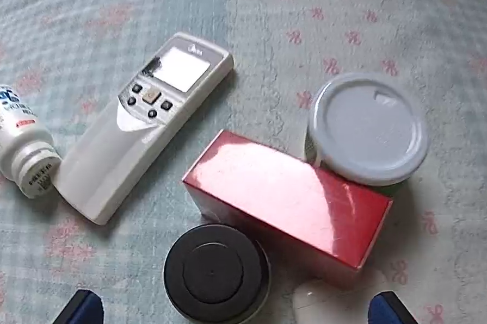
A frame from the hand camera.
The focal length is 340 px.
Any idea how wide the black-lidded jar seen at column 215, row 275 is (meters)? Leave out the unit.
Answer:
0.053
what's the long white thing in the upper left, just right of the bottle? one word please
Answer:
remote
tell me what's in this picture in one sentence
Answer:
a white remote control, a red box, a white bottle, a black-lidded jar and a container with a pale grey lid are sitting on a patterned tablecloth, with a partly hidden white object near the bottom.
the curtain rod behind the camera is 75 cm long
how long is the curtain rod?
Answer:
the curtain rod is 75 cm long.
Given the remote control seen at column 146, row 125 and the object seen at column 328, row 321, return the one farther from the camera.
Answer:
remote control
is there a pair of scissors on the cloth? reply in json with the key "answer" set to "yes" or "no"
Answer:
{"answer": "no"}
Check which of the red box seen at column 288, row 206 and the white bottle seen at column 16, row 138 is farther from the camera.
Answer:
white bottle
